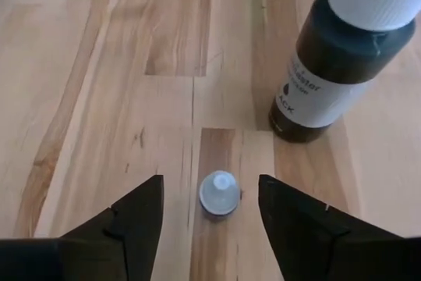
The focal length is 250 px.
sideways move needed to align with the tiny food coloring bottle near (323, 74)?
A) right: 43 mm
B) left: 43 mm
A
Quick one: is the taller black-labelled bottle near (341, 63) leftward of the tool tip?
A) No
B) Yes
A
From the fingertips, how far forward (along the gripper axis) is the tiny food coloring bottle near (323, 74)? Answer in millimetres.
7 mm
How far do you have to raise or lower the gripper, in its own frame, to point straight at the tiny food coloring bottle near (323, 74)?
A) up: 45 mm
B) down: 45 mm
A
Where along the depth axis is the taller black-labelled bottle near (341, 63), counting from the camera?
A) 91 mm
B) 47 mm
A
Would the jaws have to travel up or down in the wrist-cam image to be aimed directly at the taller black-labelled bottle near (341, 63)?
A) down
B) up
B
